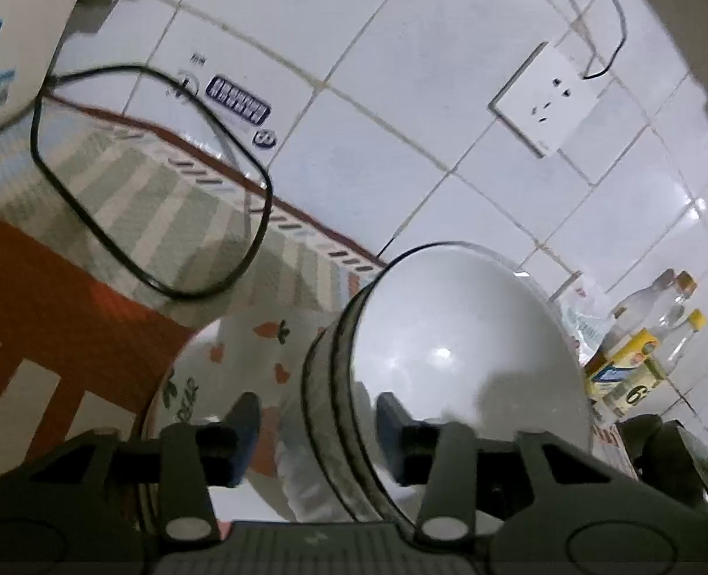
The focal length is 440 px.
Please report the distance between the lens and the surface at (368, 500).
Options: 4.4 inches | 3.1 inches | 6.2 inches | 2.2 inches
4.4 inches

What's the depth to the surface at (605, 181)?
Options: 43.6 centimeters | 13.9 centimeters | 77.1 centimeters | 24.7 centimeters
43.6 centimeters

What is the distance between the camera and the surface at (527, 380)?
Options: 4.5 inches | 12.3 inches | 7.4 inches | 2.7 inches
7.4 inches

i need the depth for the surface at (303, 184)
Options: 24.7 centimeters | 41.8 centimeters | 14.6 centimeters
41.8 centimeters

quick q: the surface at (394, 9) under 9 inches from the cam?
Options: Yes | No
No

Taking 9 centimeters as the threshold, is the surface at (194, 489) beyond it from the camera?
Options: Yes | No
No

